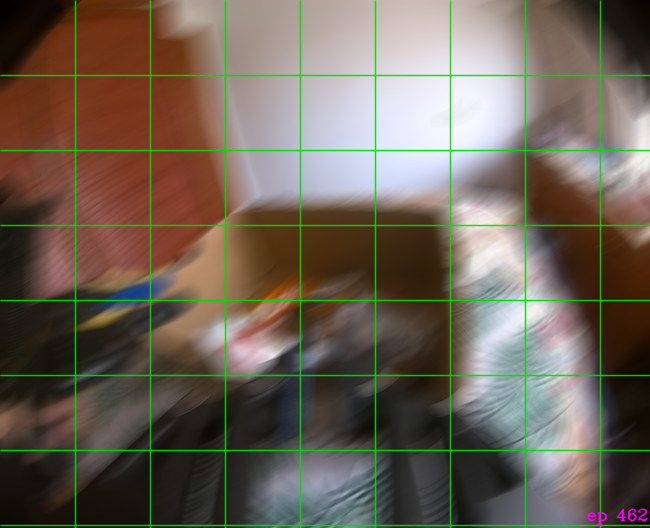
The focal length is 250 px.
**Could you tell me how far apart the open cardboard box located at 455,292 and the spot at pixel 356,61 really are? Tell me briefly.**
Close to 74.3in.

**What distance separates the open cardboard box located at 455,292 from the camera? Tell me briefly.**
That's 6.8in.

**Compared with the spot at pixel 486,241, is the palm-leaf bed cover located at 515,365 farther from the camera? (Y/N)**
N

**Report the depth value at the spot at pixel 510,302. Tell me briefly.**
Approximately 10.7in.

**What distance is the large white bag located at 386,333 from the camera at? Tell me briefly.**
I'd estimate 8.9in.

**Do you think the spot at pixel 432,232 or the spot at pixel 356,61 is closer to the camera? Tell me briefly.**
the spot at pixel 432,232

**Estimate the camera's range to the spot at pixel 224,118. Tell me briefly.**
I'd estimate 72.0in.

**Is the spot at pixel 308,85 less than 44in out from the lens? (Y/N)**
N

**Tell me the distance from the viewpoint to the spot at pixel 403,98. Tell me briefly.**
I'd say 55.3in.

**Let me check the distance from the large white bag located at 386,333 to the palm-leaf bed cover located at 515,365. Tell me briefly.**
That's roughly 6.6in.

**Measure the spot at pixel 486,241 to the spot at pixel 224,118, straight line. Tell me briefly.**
Straight line: 86.4in.

